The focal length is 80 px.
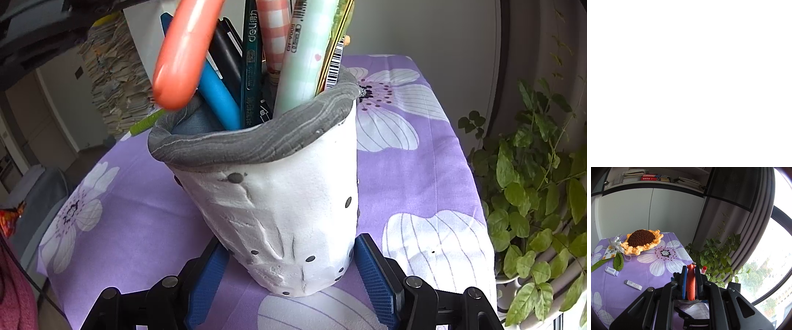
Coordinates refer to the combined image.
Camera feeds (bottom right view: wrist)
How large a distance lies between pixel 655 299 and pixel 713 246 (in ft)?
1.849

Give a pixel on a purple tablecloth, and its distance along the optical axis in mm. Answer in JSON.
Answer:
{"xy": [632, 271], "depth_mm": 212}

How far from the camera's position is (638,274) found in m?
0.214

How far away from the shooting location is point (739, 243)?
1.831 ft

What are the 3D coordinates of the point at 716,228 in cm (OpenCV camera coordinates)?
(24.2, -20.2, 72.3)

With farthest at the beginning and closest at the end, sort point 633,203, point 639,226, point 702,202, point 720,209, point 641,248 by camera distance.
point 702,202
point 720,209
point 639,226
point 633,203
point 641,248

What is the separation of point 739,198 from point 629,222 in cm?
89.4

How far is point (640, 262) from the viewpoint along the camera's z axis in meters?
0.256

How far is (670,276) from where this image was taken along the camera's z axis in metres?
0.257

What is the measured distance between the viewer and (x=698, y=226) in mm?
924

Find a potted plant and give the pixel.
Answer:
(716,257)

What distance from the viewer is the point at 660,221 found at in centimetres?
61.8

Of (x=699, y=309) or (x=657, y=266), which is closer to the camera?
(x=699, y=309)

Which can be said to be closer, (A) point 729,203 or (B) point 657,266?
(B) point 657,266

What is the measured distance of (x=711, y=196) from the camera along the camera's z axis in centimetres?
60.3

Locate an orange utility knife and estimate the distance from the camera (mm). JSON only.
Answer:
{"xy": [691, 283], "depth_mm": 111}

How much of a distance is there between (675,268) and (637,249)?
0.532 feet

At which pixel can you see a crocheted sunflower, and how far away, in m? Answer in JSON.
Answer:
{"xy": [643, 241], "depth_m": 0.259}

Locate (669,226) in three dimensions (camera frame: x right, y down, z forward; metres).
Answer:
(-0.220, -0.221, 0.699)

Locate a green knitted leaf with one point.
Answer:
(618, 262)

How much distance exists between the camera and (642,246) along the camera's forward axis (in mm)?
247

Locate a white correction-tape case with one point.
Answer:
(611, 271)

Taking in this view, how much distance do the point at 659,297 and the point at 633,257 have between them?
29.1 cm
